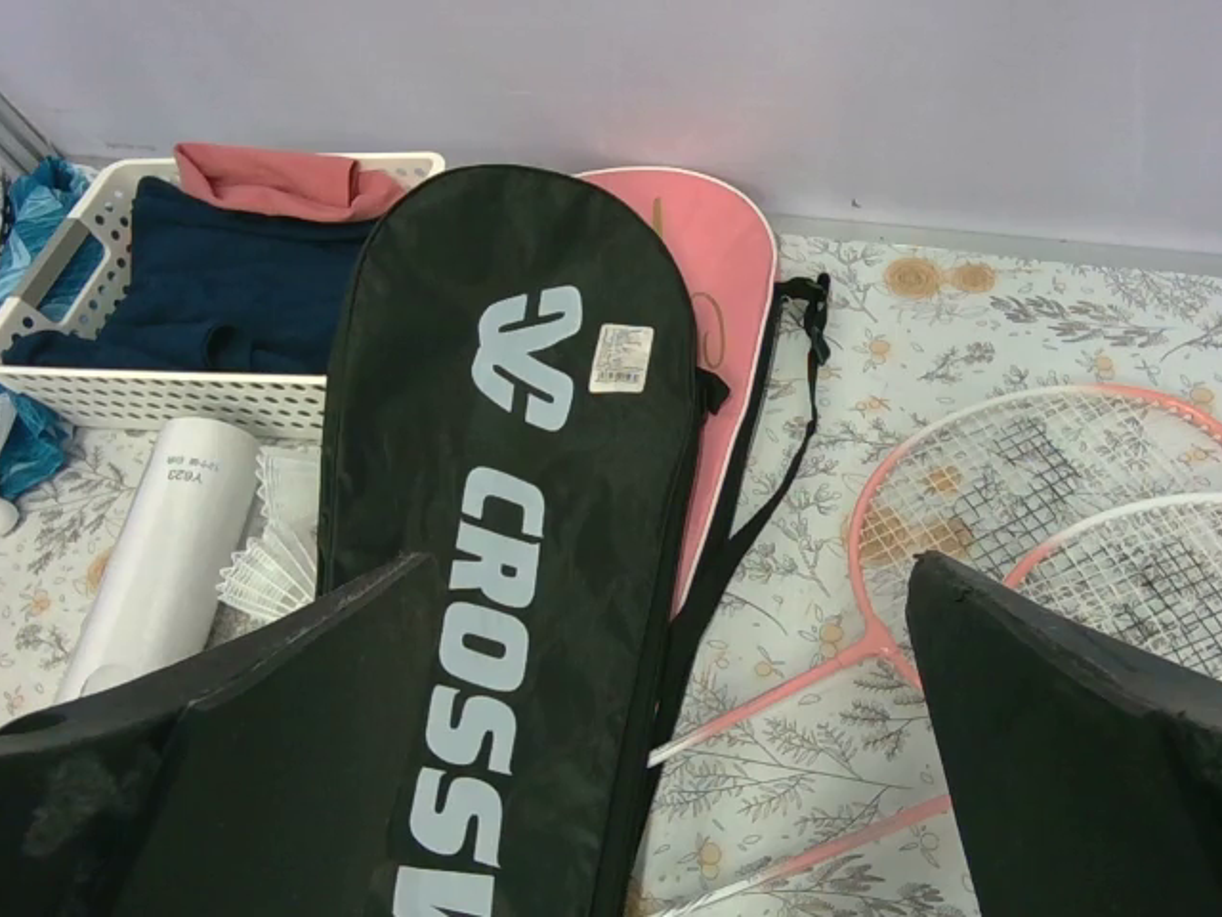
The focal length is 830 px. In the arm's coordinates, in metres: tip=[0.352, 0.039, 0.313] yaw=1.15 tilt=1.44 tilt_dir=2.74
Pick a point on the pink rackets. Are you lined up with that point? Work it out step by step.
Pink rackets: pixel (1098, 497)
Where the gripper would land if lowered straight down: (766, 836)
Offset right in the picture ≈ 0.200 m
Offset up in the picture ≈ 0.174 m
Picture right, in the arm's axes = (cos(yaw), sin(yaw)) = (cos(1.15), sin(1.15)) = (0.408, 0.913)
Picture up, in the arm's axes = (-sin(yaw), cos(yaw)) = (-0.913, 0.408)
Move = offset right × picture right + offset up × picture up = 0.200 × (0.408, 0.913) + 0.174 × (-0.913, 0.408) = (-0.077, 0.254) m
Goal = tip + move = (0.352, 0.039) + (-0.077, 0.254) = (0.275, 0.293) m
Length of the move = √((-0.077)² + 0.254²) = 0.265 m
Lined up (within 0.02 m)? 0.265 ≥ 0.02, so no
